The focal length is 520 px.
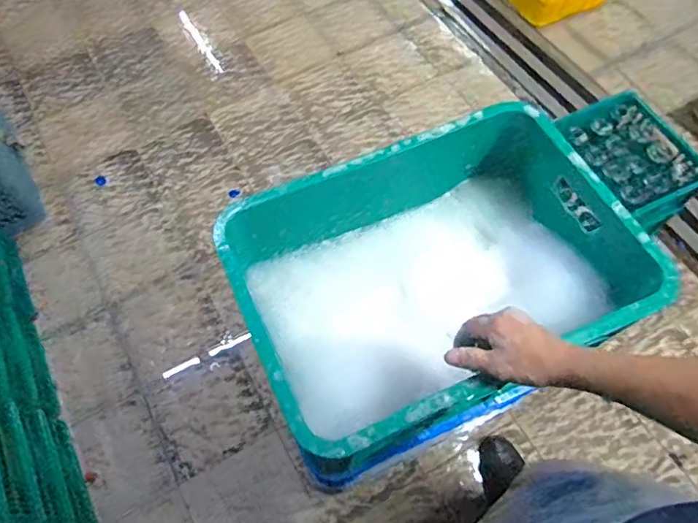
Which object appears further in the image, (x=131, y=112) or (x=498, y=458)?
(x=131, y=112)

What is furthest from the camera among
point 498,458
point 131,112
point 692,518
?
point 131,112

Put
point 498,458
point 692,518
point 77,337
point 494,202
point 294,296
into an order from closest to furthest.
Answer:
point 692,518, point 294,296, point 494,202, point 498,458, point 77,337

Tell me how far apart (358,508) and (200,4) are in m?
2.26

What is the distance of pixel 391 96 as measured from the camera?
2.05 m

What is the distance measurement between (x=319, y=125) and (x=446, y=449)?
1233 millimetres

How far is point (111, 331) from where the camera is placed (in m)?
1.54

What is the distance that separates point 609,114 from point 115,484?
65.71 inches

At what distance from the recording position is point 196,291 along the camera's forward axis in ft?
5.25

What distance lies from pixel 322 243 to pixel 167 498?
911 millimetres

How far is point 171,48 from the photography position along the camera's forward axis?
92.74 inches

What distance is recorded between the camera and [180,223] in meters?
1.75

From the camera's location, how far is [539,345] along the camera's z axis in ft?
1.85

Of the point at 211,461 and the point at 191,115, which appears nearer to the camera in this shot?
the point at 211,461

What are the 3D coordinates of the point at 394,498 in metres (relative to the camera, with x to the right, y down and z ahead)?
(0.115, 0.611, 1.340)

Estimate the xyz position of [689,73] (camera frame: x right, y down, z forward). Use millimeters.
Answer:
(1314, -729, 2097)

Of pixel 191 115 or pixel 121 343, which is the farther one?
pixel 191 115

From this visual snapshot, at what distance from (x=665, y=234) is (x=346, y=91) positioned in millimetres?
1233

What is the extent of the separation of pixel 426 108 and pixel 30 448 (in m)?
1.70

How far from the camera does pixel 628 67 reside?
2078 mm

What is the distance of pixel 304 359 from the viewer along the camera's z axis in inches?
29.37

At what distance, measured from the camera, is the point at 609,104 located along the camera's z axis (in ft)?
4.85

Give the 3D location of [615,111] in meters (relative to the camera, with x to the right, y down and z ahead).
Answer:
(0.730, -0.414, 1.477)
